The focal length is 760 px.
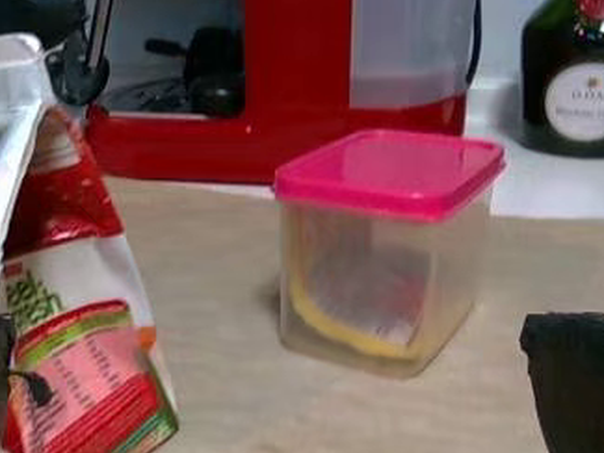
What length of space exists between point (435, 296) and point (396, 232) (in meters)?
0.03

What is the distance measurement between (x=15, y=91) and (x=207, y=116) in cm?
32.1

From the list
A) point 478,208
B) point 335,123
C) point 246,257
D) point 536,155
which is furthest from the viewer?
point 536,155

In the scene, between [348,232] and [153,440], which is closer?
[153,440]

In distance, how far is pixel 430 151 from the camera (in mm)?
280

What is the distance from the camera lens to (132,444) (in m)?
0.20

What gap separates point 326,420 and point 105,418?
0.218 ft

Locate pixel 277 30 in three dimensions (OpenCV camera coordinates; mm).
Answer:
(-15, -117, 456)

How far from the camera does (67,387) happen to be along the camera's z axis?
0.593 feet

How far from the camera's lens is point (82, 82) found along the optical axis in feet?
1.69

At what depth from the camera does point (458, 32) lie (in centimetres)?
48.1

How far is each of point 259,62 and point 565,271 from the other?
0.22m

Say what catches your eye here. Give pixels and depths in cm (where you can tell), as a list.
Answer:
- tub [387, 247]: 23.9 cm
- carton [21, 323]

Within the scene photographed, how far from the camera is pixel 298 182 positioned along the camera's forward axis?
251 mm

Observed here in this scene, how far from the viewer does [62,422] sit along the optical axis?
17.9 centimetres

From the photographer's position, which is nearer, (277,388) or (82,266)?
(82,266)

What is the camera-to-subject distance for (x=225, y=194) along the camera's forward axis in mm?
448

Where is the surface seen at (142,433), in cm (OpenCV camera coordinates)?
(-4.4, 5.7, 20.2)
